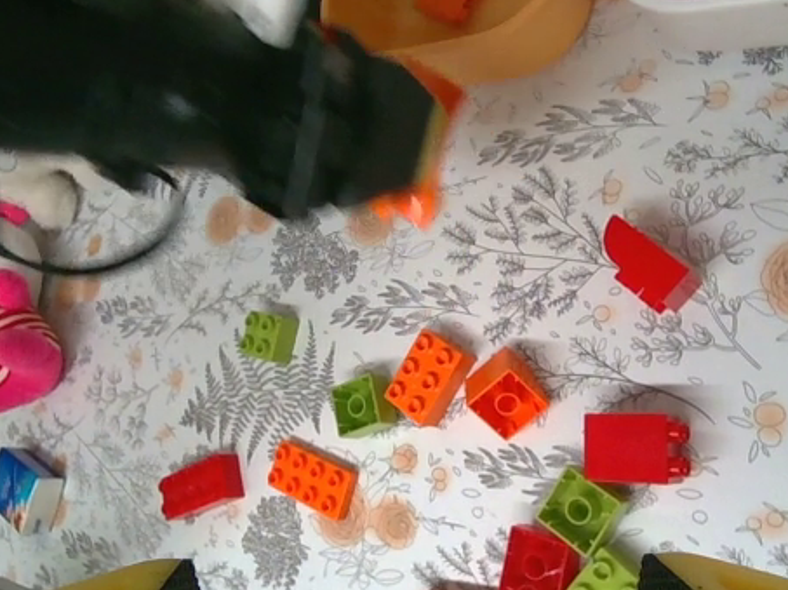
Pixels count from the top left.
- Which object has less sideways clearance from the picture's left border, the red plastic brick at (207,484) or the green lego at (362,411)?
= the red plastic brick
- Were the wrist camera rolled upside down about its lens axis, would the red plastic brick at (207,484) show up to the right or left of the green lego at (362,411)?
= right
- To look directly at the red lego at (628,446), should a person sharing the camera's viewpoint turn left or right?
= right
